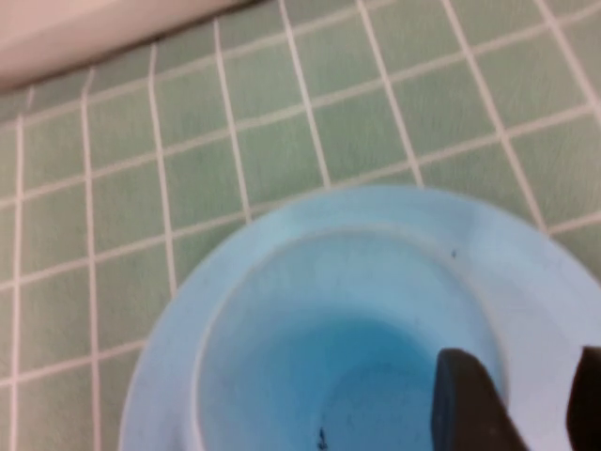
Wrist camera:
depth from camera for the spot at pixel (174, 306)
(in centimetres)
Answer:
The spot at pixel (174, 306) sits about 25.7 cm away.
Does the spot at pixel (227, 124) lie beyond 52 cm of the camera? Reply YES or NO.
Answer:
NO
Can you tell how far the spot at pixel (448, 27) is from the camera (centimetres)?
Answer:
The camera is 30.0 cm from the spot at pixel (448, 27).
